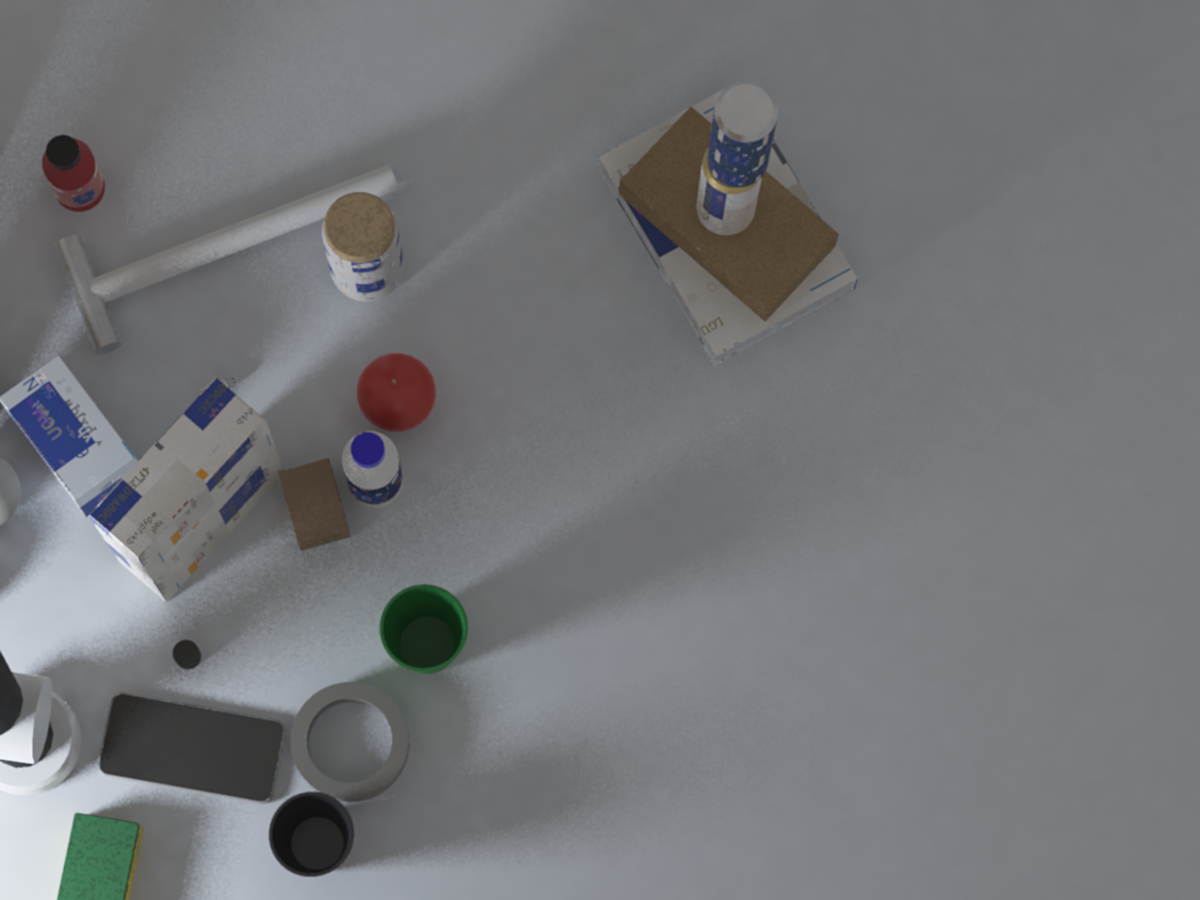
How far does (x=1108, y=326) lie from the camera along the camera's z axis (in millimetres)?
3064

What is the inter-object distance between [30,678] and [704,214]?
0.723 meters

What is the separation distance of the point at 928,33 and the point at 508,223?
1.437 feet

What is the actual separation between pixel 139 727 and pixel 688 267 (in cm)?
64.9

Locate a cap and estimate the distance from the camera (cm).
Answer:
(186, 654), 296.3 cm

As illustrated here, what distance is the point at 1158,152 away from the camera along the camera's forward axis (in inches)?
122.15

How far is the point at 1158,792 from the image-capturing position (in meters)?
2.968

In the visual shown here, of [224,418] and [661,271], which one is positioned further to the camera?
[661,271]

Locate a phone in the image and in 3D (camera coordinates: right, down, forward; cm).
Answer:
(192,748), at (-36.4, 26.7, 295.8)

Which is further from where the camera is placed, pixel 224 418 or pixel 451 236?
pixel 451 236

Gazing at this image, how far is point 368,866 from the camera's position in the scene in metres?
2.944

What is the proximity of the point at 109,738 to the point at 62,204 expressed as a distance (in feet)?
1.645

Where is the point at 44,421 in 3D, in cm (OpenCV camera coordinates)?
(-49.6, -2.5, 295.4)

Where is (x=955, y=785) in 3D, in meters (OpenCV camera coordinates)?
(0.319, 0.301, 2.967)

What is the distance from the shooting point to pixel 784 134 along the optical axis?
3.102 m

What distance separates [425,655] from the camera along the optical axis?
2.983 m

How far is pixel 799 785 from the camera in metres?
2.965

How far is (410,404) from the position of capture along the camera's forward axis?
2.977m
